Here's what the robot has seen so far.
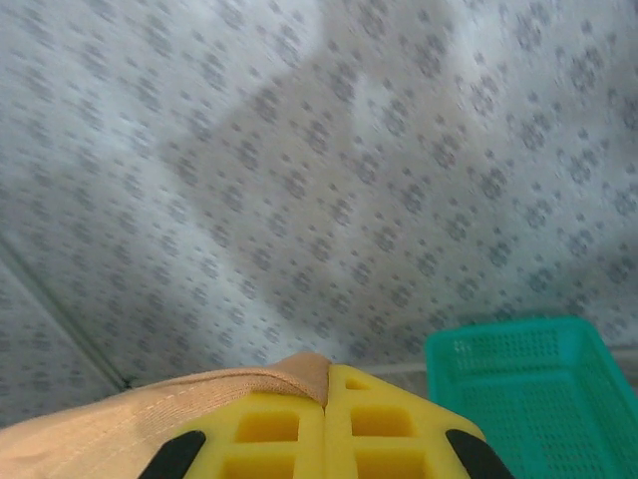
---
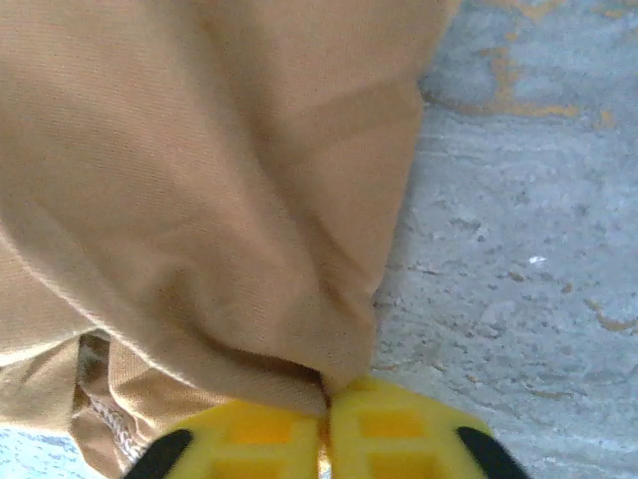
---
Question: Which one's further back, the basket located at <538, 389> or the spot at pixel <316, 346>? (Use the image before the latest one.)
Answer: the spot at pixel <316, 346>

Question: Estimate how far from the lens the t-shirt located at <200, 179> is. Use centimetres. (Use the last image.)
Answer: 7.2 centimeters

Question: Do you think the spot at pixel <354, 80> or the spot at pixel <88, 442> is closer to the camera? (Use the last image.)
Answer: the spot at pixel <354, 80>

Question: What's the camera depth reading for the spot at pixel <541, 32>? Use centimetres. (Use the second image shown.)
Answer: 5.8 centimeters

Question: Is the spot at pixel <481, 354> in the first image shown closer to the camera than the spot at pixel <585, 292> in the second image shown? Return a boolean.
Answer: false

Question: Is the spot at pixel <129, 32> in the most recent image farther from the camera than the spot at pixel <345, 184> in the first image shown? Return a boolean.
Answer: false

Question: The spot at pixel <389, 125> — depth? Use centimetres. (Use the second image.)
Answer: 6.7 centimeters

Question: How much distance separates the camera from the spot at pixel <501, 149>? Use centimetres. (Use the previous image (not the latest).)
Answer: 53.6 centimeters

